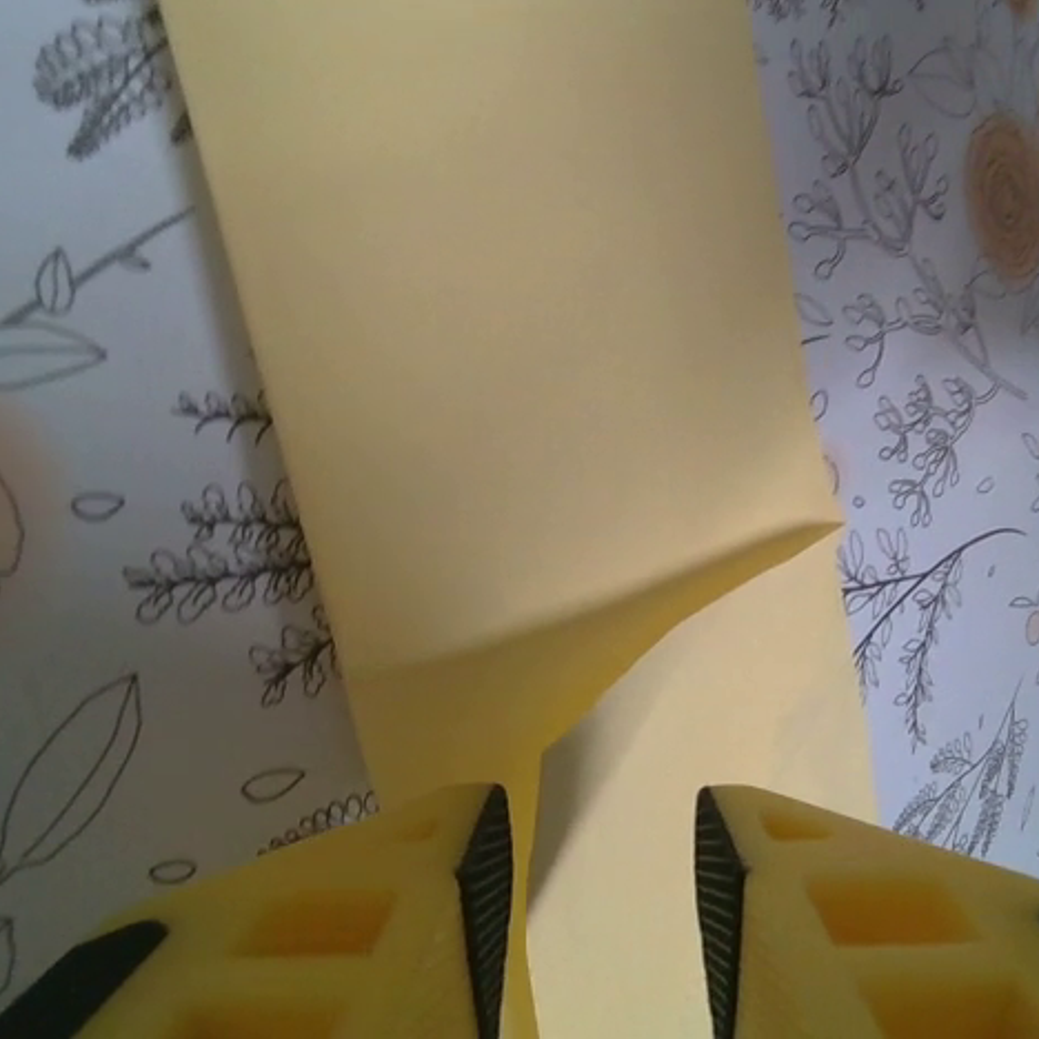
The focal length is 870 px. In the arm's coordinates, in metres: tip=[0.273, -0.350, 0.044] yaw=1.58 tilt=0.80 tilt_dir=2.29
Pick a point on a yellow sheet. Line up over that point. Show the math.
Yellow sheet: pixel (493, 189)
Where the gripper would land: (473, 771)
Offset right in the image ≈ 0.002 m
Offset up in the image ≈ 0.078 m
Image right, in the arm's axes = (cos(yaw), sin(yaw)) = (cos(1.58), sin(1.58)) = (-0.009, 1.000)
Image up, in the arm's axes = (-sin(yaw), cos(yaw)) = (-1.000, -0.009)
Move = offset right × image right + offset up × image up = 0.002 × (-0.009, 1.000) + 0.078 × (-1.000, -0.009) = (-0.078, 0.001) m
Target = tip + move = (0.273, -0.350) + (-0.078, 0.001) = (0.195, -0.349) m
Distance to move = √((-0.078)² + 0.001²) = 0.078 m
Already lined up (within 0.02 m)? 0.078 ≥ 0.02, so no
